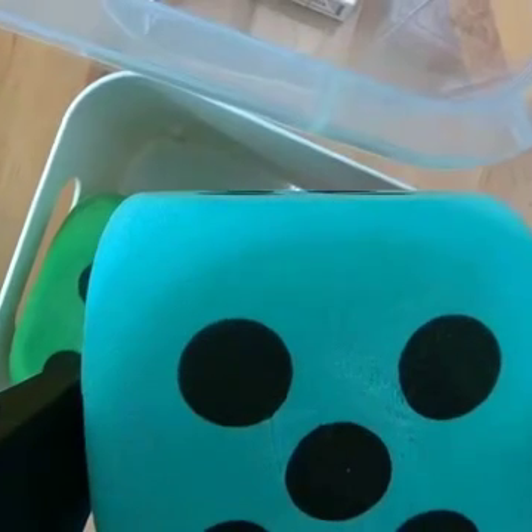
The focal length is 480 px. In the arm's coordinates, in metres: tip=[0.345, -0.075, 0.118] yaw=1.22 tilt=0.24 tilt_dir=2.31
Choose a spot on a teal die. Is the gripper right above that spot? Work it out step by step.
Teal die: pixel (327, 370)
Going straight down, the gripper lands at: (311, 353)
Offset right in the picture: about -0.005 m, after correcting for the viewing angle (in raw pixels, the point is right of the landing spot)
Offset up in the picture: about 0.010 m, after correcting for the viewing angle (in raw pixels, the point is below the landing spot)
Picture right, in the arm's axes = (cos(yaw), sin(yaw)) = (cos(1.22), sin(1.22)) = (0.344, 0.939)
Picture up, in the arm's axes = (-sin(yaw), cos(yaw)) = (-0.939, 0.344)
Move = offset right * picture right + offset up * picture up = -0.005 * (0.344, 0.939) + 0.010 * (-0.939, 0.344) = (-0.011, -0.001) m
Goal = tip + move = (0.345, -0.075) + (-0.011, -0.001) = (0.334, -0.076) m
Distance to move = sqrt((-0.011)^2 + (-0.001)^2) = 0.011 m
Lined up (within 0.02 m)? 0.011 < 0.02, so yes
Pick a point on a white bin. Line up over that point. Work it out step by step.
White bin: pixel (86, 133)
Going straight down, the gripper lands at: (311, 353)
Offset right in the picture: about -0.063 m
Offset up in the picture: about 0.059 m
Picture right, in the arm's axes = (cos(yaw), sin(yaw)) = (cos(1.22), sin(1.22)) = (0.344, 0.939)
Picture up, in the arm's axes = (-sin(yaw), cos(yaw)) = (-0.939, 0.344)
Move = offset right * picture right + offset up * picture up = -0.063 * (0.344, 0.939) + 0.059 * (-0.939, 0.344) = (-0.077, -0.039) m
Goal = tip + move = (0.345, -0.075) + (-0.077, -0.039) = (0.268, -0.114) m
Distance to move = sqrt((-0.077)^2 + (-0.039)^2) = 0.086 m
Lined up before moving (within 0.02 m)? 0.086 >= 0.02, so no
